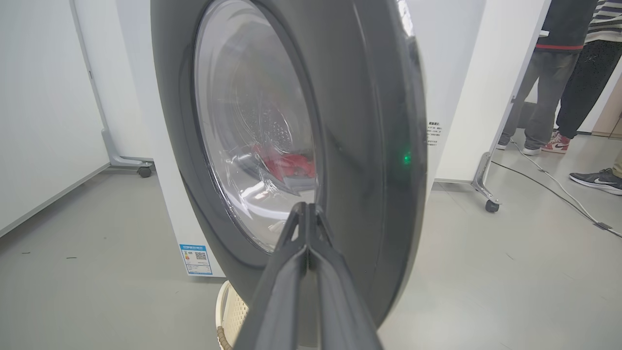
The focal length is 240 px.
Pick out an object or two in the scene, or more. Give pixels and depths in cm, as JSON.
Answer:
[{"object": "blue label", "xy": [197, 259], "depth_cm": 59.3}]

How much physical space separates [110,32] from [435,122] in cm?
120.0

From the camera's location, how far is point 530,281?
69.5 centimetres

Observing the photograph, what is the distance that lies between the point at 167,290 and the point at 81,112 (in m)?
0.864

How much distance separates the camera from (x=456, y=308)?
0.609 m

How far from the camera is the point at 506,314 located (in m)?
0.597

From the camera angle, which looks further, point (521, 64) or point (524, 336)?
point (521, 64)

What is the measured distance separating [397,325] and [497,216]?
2.542ft

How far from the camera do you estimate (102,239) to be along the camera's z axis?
755mm

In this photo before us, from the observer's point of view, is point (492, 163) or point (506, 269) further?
point (492, 163)

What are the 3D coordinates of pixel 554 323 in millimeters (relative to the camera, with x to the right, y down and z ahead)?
(625, 351, 574)

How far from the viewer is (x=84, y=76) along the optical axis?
2.974 ft

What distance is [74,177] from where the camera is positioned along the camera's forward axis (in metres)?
0.923

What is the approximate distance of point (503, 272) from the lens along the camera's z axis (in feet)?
2.379

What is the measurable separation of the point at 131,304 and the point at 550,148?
2.824 metres

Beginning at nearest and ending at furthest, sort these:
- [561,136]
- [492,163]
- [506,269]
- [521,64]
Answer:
[506,269]
[521,64]
[492,163]
[561,136]

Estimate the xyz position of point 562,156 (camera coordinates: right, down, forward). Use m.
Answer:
(2.012, -0.252, 1.810)

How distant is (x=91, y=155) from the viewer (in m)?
0.998
